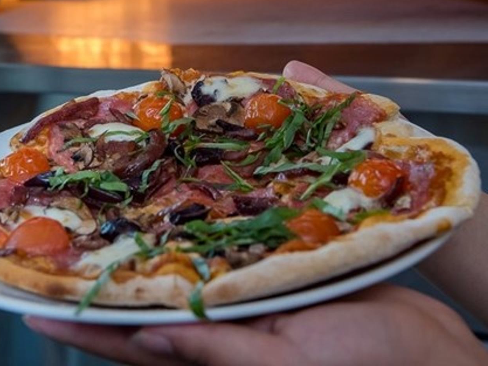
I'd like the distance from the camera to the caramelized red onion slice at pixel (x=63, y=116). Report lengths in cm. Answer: 88 cm.
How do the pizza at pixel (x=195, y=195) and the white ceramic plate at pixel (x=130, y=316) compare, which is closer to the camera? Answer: The white ceramic plate.
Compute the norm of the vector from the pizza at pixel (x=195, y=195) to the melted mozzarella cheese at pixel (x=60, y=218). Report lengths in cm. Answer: 8 cm.
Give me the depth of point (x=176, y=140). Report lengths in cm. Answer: 84 cm.
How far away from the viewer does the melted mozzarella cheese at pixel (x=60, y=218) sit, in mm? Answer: 732 mm.
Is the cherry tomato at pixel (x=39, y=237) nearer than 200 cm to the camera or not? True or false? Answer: True.
